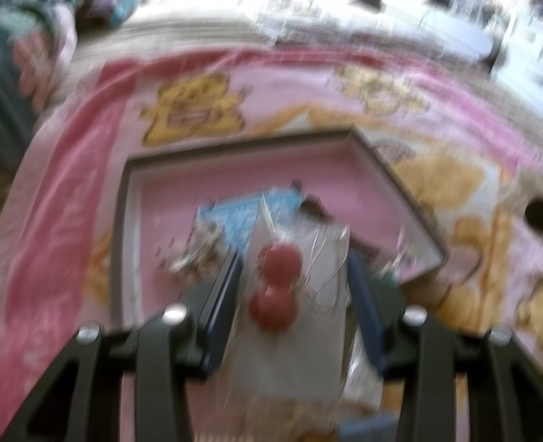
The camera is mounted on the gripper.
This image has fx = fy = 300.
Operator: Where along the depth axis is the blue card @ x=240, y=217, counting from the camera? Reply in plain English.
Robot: 31.6 centimetres or so.
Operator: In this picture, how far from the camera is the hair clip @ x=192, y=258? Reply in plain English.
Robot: 24.9 centimetres, roughly.
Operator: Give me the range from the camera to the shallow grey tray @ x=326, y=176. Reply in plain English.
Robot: Somewhere near 36.7 centimetres.
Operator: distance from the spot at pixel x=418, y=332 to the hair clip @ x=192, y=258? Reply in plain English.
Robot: ~20.9 centimetres
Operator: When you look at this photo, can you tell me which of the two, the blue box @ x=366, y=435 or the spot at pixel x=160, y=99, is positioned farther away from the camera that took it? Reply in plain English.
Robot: The spot at pixel x=160, y=99 is deeper.
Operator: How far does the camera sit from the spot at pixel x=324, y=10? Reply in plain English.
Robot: Estimated at 107.1 centimetres.
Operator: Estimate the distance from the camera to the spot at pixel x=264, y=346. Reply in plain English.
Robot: Maybe 9.8 centimetres.
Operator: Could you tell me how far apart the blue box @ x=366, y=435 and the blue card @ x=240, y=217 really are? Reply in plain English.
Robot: I get 23.9 centimetres.
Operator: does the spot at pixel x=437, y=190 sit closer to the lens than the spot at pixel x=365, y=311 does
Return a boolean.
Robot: False
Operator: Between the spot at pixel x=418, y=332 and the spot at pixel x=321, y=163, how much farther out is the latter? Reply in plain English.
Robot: About 31.2 centimetres.
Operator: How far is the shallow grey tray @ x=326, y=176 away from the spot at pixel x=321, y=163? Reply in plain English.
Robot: I'd say 2.4 centimetres.
